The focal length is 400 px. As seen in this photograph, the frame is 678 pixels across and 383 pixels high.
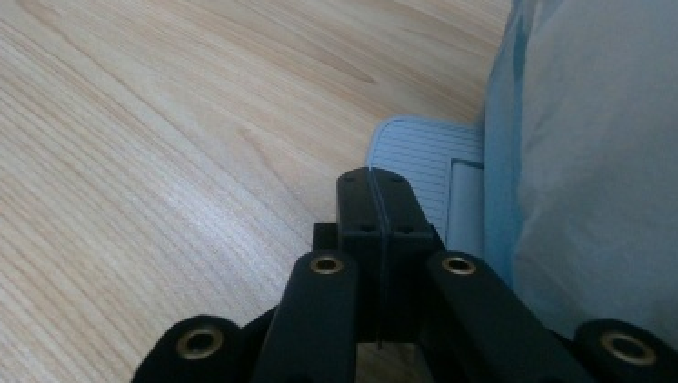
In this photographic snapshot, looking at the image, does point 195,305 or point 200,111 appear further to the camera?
point 200,111

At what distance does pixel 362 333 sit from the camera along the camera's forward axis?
0.08 m

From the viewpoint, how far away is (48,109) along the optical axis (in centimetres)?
13.1

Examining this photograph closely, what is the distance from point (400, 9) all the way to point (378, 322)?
0.582 feet

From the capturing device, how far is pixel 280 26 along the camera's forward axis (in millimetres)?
181

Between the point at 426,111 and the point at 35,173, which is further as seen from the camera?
the point at 426,111

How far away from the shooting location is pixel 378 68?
17.6 centimetres

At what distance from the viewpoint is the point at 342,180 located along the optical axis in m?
0.10

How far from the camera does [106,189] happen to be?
0.12 metres

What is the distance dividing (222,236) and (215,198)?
0.046ft

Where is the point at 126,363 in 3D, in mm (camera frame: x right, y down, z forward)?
(-52, 42, 94)

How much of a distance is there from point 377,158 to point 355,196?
0.137 feet

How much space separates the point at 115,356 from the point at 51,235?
0.133 ft

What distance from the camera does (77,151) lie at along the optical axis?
124 mm

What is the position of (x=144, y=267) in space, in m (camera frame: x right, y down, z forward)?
(-0.054, 0.021, 0.108)

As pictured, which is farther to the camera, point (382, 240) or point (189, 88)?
point (189, 88)

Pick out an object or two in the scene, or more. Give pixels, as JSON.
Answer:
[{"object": "blue-grey pedal", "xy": [417, 175]}]

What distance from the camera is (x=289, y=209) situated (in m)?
0.13
